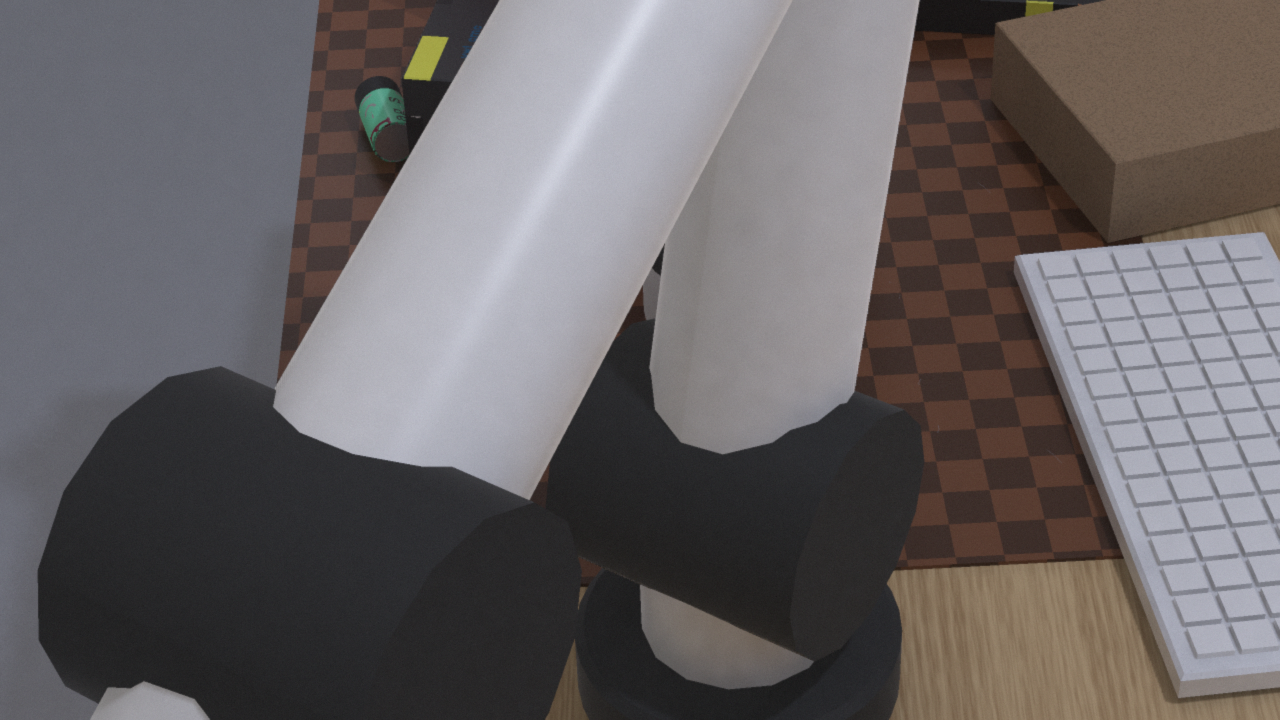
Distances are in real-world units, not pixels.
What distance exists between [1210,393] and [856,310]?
309mm

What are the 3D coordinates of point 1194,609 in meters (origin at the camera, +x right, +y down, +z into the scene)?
(0.236, 0.106, 1.071)

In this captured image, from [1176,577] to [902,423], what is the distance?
184 mm

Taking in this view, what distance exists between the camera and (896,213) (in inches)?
52.45

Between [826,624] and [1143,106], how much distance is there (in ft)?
1.477

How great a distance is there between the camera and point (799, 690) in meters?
1.017

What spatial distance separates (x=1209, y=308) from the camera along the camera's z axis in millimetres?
1233

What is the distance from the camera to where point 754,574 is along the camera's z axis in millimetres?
946

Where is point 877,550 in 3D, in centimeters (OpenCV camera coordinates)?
(9.4, 7.6, 99.9)

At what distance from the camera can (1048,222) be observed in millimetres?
1322

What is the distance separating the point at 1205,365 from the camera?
119.8 centimetres

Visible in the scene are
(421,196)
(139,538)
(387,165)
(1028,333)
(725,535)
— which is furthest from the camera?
(387,165)

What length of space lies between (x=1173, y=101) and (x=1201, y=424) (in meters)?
0.224

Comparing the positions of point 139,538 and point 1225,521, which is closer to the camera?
point 139,538

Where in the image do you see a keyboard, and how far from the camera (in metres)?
[1179,434], 1.160 metres

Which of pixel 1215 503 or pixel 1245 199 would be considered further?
pixel 1245 199

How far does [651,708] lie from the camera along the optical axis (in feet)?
3.319

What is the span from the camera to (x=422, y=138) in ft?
2.478
